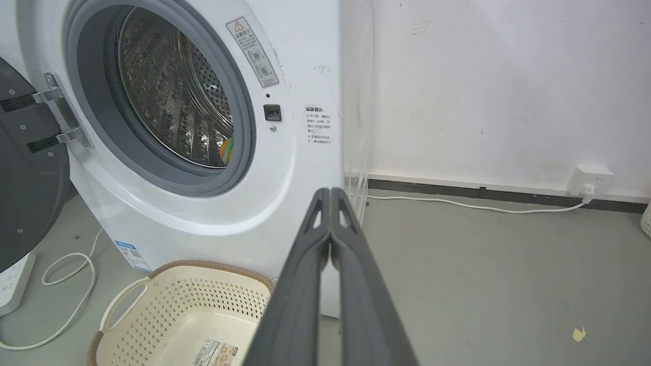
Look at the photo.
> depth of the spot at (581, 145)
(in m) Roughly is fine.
~0.71 m
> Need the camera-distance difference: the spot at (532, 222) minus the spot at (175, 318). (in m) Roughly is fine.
~0.20 m
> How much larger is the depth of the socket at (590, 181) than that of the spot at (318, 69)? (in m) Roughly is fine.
~0.46 m
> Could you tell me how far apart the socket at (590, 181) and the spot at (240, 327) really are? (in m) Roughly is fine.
~1.08 m
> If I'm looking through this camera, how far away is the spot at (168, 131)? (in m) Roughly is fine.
~0.54 m
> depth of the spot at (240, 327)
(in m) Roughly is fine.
~0.57 m
